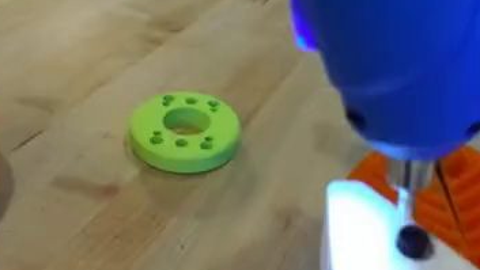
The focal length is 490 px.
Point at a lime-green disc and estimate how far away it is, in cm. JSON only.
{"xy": [185, 126], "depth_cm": 42.4}
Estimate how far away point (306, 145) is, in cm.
43.9
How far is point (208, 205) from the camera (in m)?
0.363
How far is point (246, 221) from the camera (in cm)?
35.8
